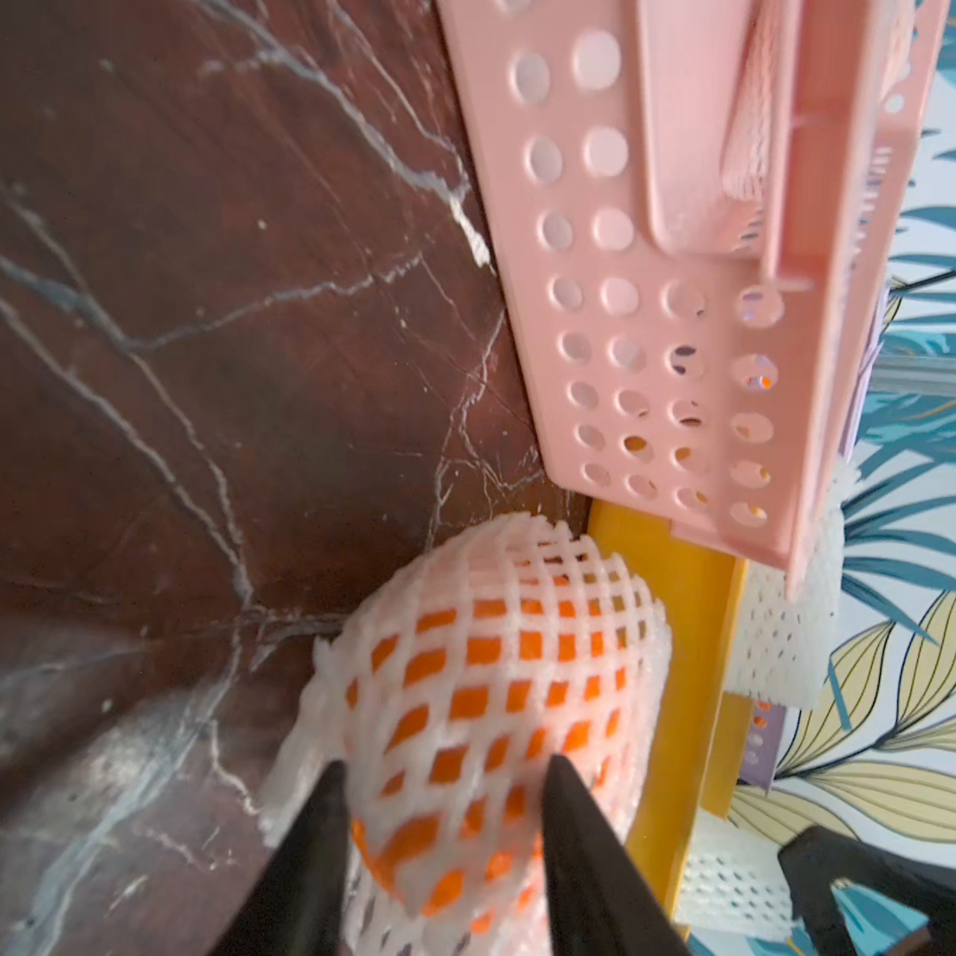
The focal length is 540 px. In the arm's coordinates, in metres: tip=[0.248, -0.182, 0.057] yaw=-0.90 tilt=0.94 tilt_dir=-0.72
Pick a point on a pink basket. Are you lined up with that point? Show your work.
Pink basket: at (692, 307)
Where the gripper would land, going straight down: (443, 779)
Gap right in the image ≈ 0.070 m
Gap up in the image ≈ 0.074 m
Image right, in the arm's axes = (cos(yaw), sin(yaw)) = (cos(-0.90), sin(-0.90)) = (0.622, -0.783)
Image up, in the arm's axes = (-sin(yaw), cos(yaw)) = (0.783, 0.622)
Move = gap right * image right + gap up * image up = 0.070 * (0.622, -0.783) + 0.074 * (0.783, 0.622) = (0.101, -0.009) m
Target = tip + move = (0.248, -0.182) + (0.101, -0.009) = (0.349, -0.191) m
Distance to move = sqrt(0.101^2 + (-0.009)^2) = 0.101 m
Lined up (within 0.02 m)? 0.101 >= 0.02, so no
